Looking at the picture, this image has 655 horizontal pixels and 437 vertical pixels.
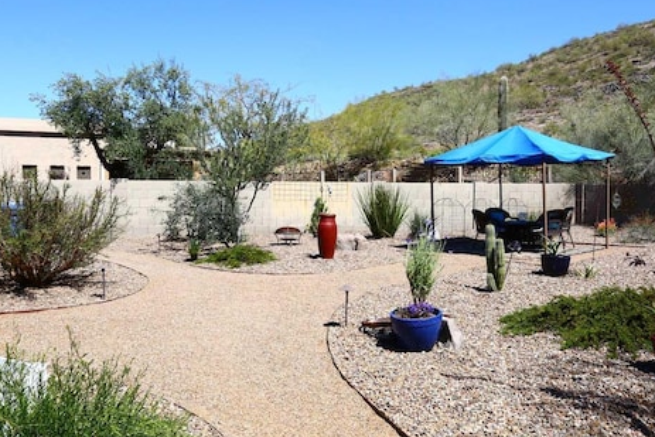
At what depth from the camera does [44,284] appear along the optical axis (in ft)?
30.7

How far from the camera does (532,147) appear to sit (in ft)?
42.9

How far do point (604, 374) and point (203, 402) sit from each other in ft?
11.1

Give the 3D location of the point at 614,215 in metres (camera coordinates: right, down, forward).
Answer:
(8.95, -0.09, 19.03)

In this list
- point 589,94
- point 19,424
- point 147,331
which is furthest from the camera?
point 589,94

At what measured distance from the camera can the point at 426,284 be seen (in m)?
6.80

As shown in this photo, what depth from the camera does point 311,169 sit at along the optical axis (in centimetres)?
2590

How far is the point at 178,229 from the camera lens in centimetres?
1597

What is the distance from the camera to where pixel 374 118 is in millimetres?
27788

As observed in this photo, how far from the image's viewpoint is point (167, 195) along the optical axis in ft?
52.9

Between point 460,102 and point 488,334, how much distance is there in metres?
24.4

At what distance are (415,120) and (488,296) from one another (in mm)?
22882

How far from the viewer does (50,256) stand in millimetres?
9060

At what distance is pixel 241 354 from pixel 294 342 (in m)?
0.66

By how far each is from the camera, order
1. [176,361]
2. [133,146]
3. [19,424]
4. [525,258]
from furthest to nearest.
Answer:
[133,146] → [525,258] → [176,361] → [19,424]

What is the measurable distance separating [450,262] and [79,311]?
7.14 metres

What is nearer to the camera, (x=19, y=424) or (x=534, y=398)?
(x=19, y=424)

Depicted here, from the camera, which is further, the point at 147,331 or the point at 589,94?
the point at 589,94

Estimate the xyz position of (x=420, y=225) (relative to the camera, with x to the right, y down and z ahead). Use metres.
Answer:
(2.44, 0.18, 16.01)

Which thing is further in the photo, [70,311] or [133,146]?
[133,146]

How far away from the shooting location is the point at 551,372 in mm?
5395

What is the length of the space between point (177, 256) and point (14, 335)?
22.0 ft

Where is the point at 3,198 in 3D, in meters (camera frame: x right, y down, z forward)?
(-4.64, -0.29, 8.81)
